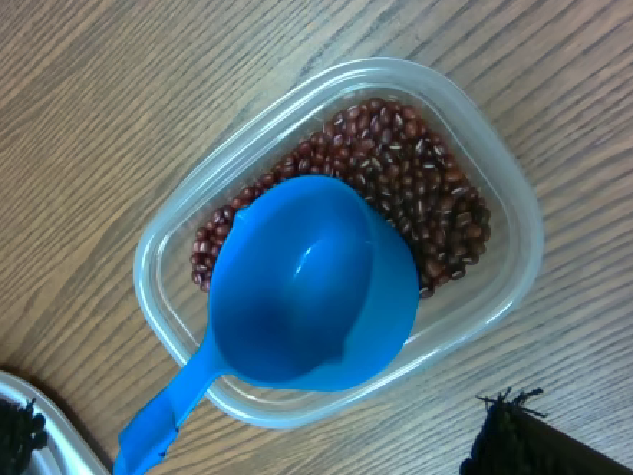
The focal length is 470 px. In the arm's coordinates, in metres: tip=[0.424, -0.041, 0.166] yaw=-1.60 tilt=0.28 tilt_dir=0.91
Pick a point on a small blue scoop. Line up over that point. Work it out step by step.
Small blue scoop: pixel (313, 290)
Going straight down, the gripper lands at: (324, 255)
Error right in the picture ≈ -0.005 m
Error up in the picture ≈ -0.016 m
Picture right, in the arm's axes = (cos(yaw), sin(yaw)) = (cos(-1.60), sin(-1.60)) = (-0.029, -1.000)
Picture up, in the arm's axes = (-sin(yaw), cos(yaw)) = (1.000, -0.029)
Move = error right × picture right + error up × picture up = -0.005 × (-0.029, -1.000) + (-0.016) × (1.000, -0.029) = (-0.016, 0.005) m
Target = tip + move = (0.424, -0.041) + (-0.016, 0.005) = (0.408, -0.036) m
Distance to move = √((-0.016)² + 0.005²) = 0.017 m
Already lined up (within 0.02 m)? 0.017 < 0.02, so yes
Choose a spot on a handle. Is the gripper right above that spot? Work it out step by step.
Handle: pixel (148, 435)
Going straight down, the gripper lands at: (324, 255)
Error right in the picture ≈ -0.071 m
Error up in the picture ≈ -0.075 m
Picture right, in the arm's axes = (cos(yaw), sin(yaw)) = (cos(-1.60), sin(-1.60)) = (-0.029, -1.000)
Picture up, in the arm's axes = (-sin(yaw), cos(yaw)) = (1.000, -0.029)
Move = error right × picture right + error up × picture up = -0.071 × (-0.029, -1.000) + (-0.075) × (1.000, -0.029) = (-0.073, 0.073) m
Target = tip + move = (0.424, -0.041) + (-0.073, 0.073) = (0.351, 0.032) m
Distance to move = √((-0.073)² + 0.073²) = 0.103 m
Lined up (within 0.02 m)? 0.103 ≥ 0.02, so no
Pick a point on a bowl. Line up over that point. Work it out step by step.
Bowl: pixel (470, 304)
Going straight down, the gripper lands at: (324, 255)
Error right in the picture ≈ 0.060 m
Error up in the picture ≈ -0.007 m
Picture right, in the arm's axes = (cos(yaw), sin(yaw)) = (cos(-1.60), sin(-1.60)) = (-0.029, -1.000)
Picture up, in the arm's axes = (-sin(yaw), cos(yaw)) = (1.000, -0.029)
Move = error right × picture right + error up × picture up = 0.060 × (-0.029, -1.000) + (-0.007) × (1.000, -0.029) = (-0.009, -0.060) m
Target = tip + move = (0.424, -0.041) + (-0.009, -0.060) = (0.415, -0.101) m
Distance to move = √((-0.009)² + (-0.060)²) = 0.061 m
Already lined up (within 0.02 m)? 0.061 ≥ 0.02, so no
